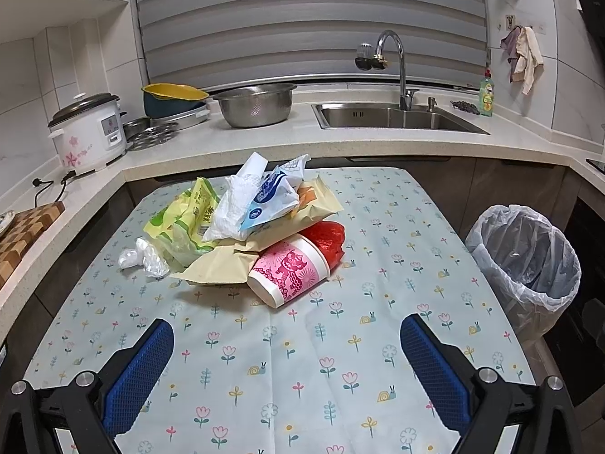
Input: To place the rice cooker at the horizontal centre of the image, should we move it left or right? Answer in JSON.
Output: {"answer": "right"}
Input: Quick check: is the pink-and-white paper cup too wide for fingers that open to 5.2 cm? Answer in JSON.
Output: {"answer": true}
Input: Against the red plastic bag at [327, 235], is the rice cooker positioned right or left in this shot? Answer in JSON.
Output: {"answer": "left"}
Input: Compared with the rice cooker, which side is the pink-and-white paper cup on in the image, left or right? Answer in JSON.
Output: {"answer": "right"}
